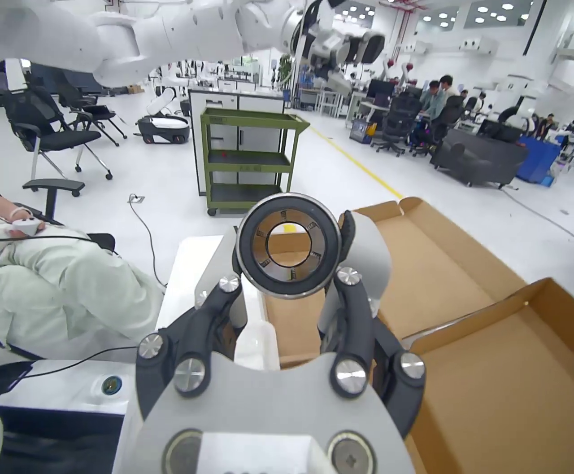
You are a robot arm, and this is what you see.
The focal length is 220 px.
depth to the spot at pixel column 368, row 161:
294.3 centimeters
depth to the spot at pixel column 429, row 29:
455.3 centimeters
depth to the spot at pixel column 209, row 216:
172.6 centimeters
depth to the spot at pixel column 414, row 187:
236.2 centimeters
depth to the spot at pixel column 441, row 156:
274.0 centimeters
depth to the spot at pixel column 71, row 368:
52.7 centimeters
